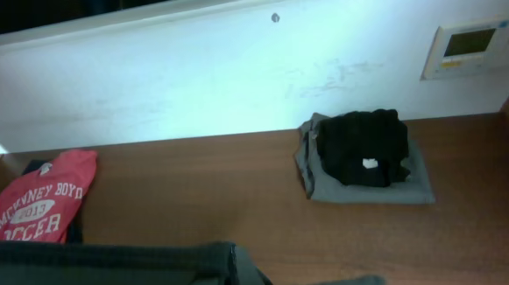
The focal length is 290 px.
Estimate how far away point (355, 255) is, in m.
0.570
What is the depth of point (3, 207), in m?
0.826
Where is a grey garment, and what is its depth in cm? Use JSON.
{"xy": [410, 192], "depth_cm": 60.7}
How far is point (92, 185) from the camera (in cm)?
85.6
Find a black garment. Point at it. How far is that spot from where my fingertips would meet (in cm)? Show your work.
Where the fingertips would meet: at (225, 260), depth ≈ 9.5 cm
Black garment: at (362, 135), depth ≈ 67.7 cm
Ahead = object depth − fingertip depth = 67.7 − 9.5 = 58.2 cm
Right of the fingertips ≈ 32.6 cm
Down from the fingertips ≈ -8.7 cm
Straight-line distance = √(ahead² + right² + down²) = √(58.2² + 32.6² + (-8.7)²) = 67.3 cm
